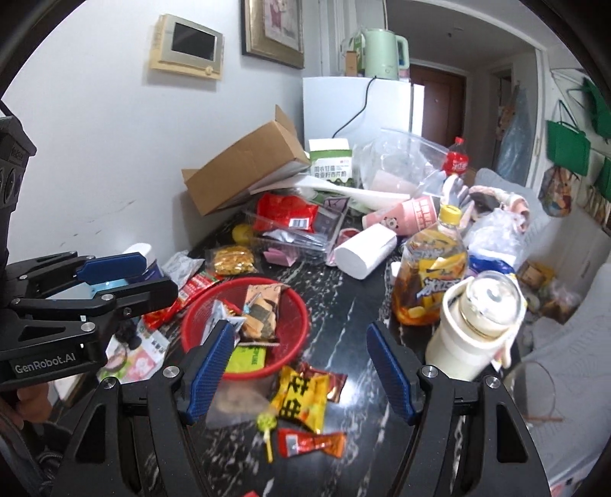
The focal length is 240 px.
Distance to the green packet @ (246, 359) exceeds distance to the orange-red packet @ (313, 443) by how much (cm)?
8.1 cm
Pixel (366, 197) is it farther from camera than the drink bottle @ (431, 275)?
Yes
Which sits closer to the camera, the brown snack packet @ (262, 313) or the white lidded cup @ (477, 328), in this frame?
The white lidded cup
